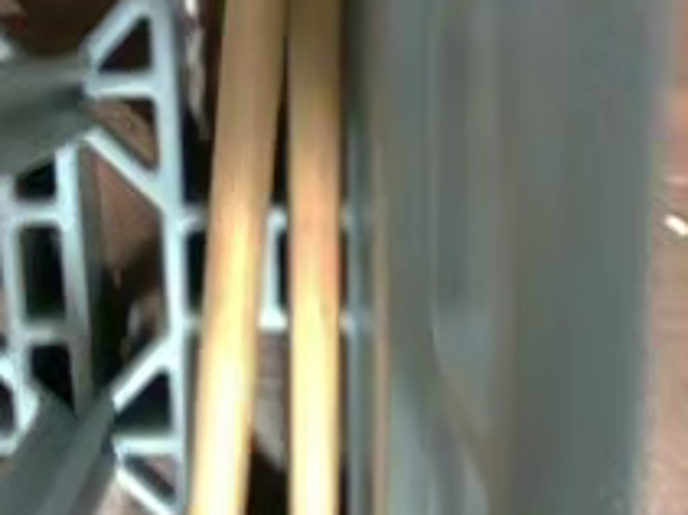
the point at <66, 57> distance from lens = 6.3 inches
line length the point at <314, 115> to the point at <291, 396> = 1.7 inches
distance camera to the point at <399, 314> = 5.7 inches
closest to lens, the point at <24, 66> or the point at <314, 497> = The point at <24, 66>
